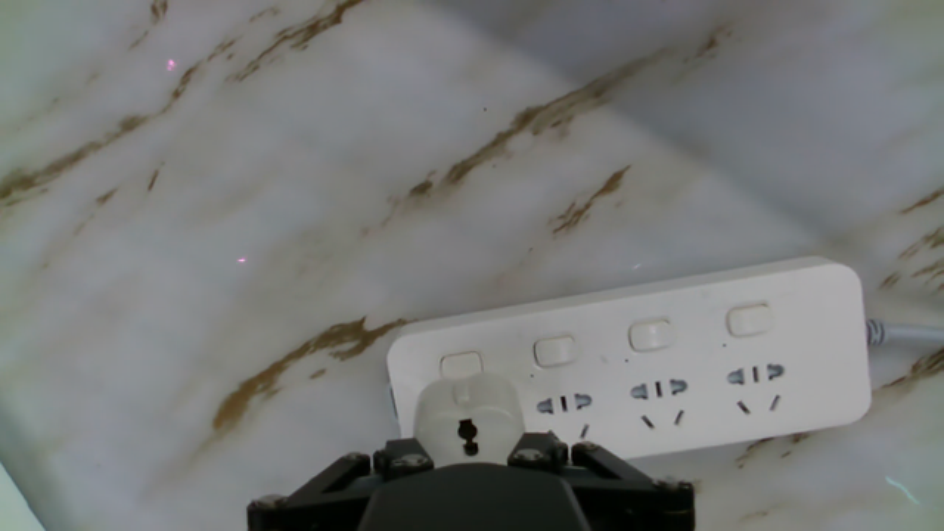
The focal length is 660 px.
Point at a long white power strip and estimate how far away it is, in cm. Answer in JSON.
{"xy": [716, 359], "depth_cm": 29.2}
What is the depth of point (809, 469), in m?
0.33
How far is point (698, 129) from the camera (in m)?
0.31
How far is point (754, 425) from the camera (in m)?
0.29
